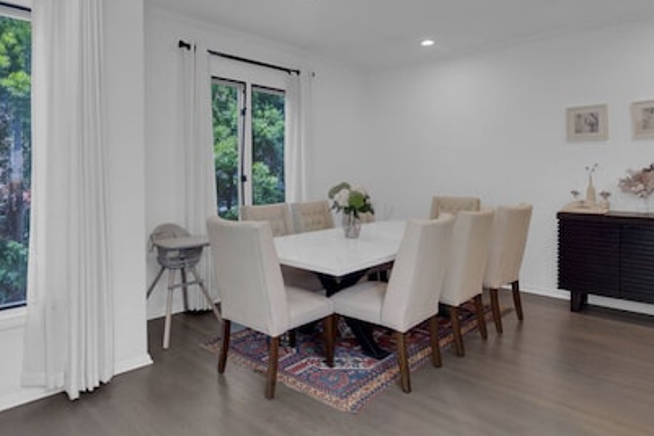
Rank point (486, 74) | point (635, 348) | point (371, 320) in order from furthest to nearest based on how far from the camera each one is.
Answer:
point (486, 74)
point (635, 348)
point (371, 320)

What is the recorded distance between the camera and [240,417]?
7.93 feet

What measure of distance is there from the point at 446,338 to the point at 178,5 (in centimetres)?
352

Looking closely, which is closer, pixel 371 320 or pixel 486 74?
pixel 371 320

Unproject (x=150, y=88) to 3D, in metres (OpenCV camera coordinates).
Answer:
(-1.57, -1.15, 3.63)

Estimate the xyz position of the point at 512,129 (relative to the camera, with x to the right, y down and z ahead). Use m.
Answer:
(2.01, -1.00, 5.07)

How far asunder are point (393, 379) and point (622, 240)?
2.62 metres

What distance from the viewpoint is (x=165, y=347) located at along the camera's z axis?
321cm

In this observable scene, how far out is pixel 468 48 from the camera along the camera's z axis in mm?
5111

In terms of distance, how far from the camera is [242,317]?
272 cm

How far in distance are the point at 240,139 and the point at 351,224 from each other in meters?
1.65

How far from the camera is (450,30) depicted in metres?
4.44

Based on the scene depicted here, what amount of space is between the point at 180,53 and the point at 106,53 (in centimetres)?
128

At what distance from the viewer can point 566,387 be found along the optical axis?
2950 mm

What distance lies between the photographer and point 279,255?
116 inches

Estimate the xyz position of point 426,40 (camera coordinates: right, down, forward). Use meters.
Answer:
(1.06, -1.95, 4.76)

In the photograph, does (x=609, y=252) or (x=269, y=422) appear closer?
(x=269, y=422)

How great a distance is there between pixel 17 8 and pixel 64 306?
5.89 ft

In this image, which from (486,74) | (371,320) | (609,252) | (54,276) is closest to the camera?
(54,276)

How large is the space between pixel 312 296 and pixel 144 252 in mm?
1171

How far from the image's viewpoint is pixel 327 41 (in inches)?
185

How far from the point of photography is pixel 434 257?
2798 mm
